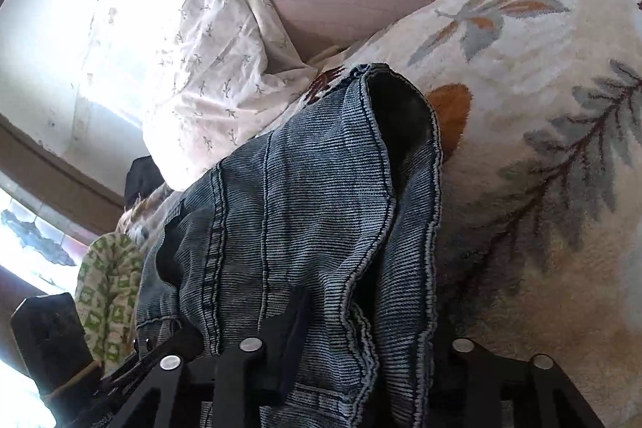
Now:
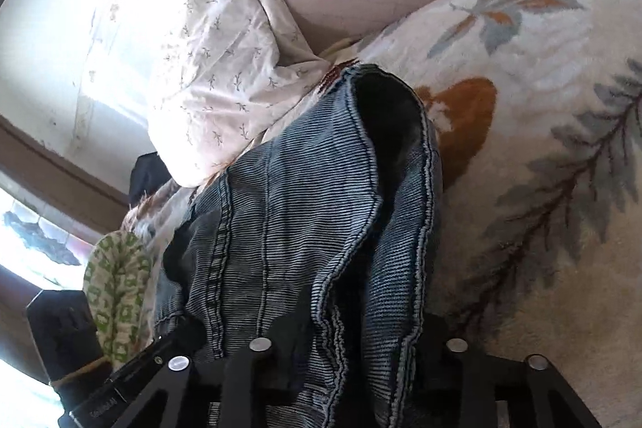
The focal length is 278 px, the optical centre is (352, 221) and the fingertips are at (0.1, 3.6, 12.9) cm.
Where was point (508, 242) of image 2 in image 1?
[473, 251]
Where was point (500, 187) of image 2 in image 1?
[467, 195]
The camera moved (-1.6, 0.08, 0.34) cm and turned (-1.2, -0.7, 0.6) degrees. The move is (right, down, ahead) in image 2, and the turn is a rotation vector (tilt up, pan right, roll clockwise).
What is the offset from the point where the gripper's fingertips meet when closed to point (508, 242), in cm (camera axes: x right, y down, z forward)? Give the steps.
In image 1: (473, 251)
Lens distortion: too large to triangulate
Depth by eye ≈ 11.5 cm
Right of the camera ≈ 7.3 cm
Down from the camera ≈ 1.0 cm
Offset = (right, down, depth) - fingertips = (7.3, 1.0, 11.5) - (0.1, 3.6, 12.9) = (7.2, -2.6, -1.4) cm
Between the fingers? no
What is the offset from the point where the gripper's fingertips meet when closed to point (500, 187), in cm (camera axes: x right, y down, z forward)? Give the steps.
In image 1: (467, 195)
Lens distortion: too large to triangulate
Depth by eye ≈ 12.8 cm
Right of the camera ≈ 7.6 cm
Down from the camera ≈ -1.7 cm
Offset = (right, down, depth) - fingertips = (7.6, -1.7, 12.8) - (0.1, 3.6, 12.9) = (7.5, -5.3, -0.1) cm
Between the fingers? no
